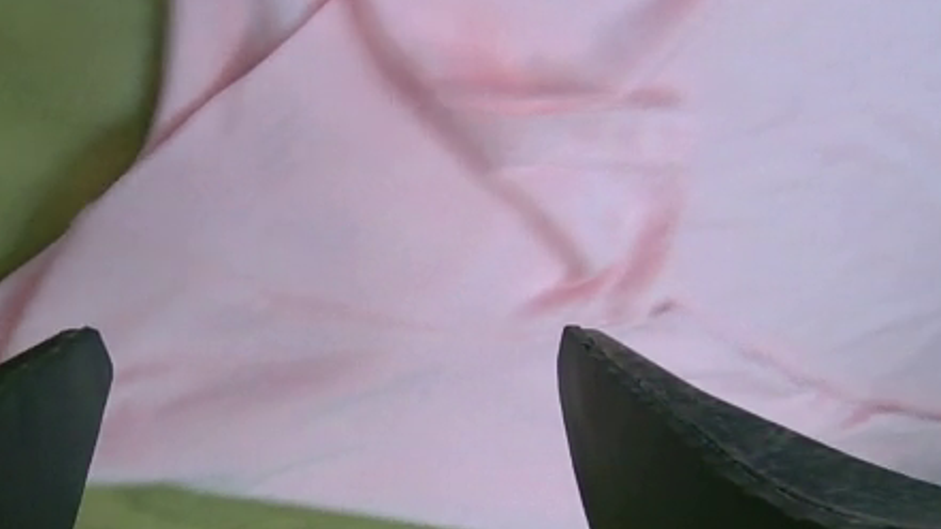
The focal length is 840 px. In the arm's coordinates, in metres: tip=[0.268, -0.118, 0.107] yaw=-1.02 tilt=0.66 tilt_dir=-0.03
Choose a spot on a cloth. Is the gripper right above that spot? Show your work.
Cloth: at (636, 35)
Going straight down, the gripper lands at: (198, 195)
Error right in the picture ≈ 0.153 m
Error up in the picture ≈ 0.039 m
Picture right, in the arm's axes = (cos(yaw), sin(yaw)) = (cos(-1.02), sin(-1.02)) = (0.523, -0.852)
Picture up, in the arm's axes = (-sin(yaw), cos(yaw)) = (0.852, 0.523)
Move = error right * picture right + error up * picture up = 0.153 * (0.523, -0.852) + 0.039 * (0.852, 0.523) = (0.113, -0.110) m
Goal = tip + move = (0.268, -0.118) + (0.113, -0.110) = (0.381, -0.228) m
Distance to move = sqrt(0.113^2 + (-0.110)^2) = 0.158 m
Lined up (within 0.02 m)? 0.158 >= 0.02, so no
